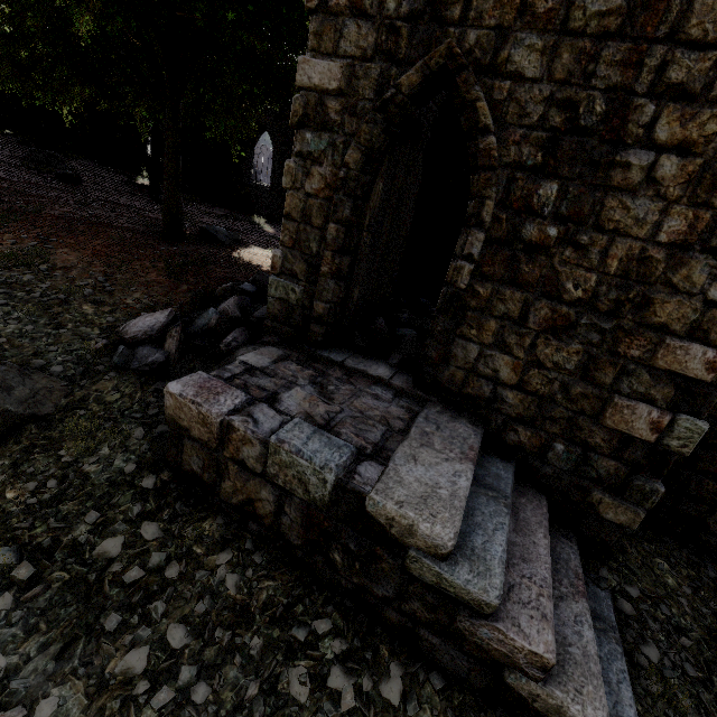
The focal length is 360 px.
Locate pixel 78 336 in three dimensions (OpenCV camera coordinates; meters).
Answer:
(-4.78, -0.37, 6.13)

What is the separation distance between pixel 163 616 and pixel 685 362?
5.93m

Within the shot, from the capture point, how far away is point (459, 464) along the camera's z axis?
3986 mm

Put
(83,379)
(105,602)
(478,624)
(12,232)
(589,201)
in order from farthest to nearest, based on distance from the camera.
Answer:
(12,232) → (83,379) → (589,201) → (105,602) → (478,624)

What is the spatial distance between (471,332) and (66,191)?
14.5m

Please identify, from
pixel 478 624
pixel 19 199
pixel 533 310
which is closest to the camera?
pixel 478 624

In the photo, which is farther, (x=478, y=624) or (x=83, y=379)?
(x=83, y=379)

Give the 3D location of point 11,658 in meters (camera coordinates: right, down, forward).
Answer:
(-2.85, 2.47, 2.95)

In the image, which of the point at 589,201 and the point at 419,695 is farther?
the point at 589,201

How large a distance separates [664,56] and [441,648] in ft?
19.7

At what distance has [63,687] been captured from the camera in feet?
9.46

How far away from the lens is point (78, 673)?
2.95m

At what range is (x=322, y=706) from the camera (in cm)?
312

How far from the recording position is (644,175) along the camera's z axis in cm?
367

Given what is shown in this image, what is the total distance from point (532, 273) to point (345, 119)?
314cm

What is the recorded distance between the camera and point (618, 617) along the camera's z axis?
4273 millimetres

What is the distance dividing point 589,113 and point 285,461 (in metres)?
4.75

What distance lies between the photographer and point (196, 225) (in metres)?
13.2

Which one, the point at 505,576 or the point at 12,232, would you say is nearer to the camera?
the point at 505,576

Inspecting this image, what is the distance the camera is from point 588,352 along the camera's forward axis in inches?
169

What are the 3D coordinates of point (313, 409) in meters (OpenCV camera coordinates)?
(-0.56, 0.62, 4.39)

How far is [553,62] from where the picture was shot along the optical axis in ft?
12.2

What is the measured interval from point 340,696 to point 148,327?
5.77 metres
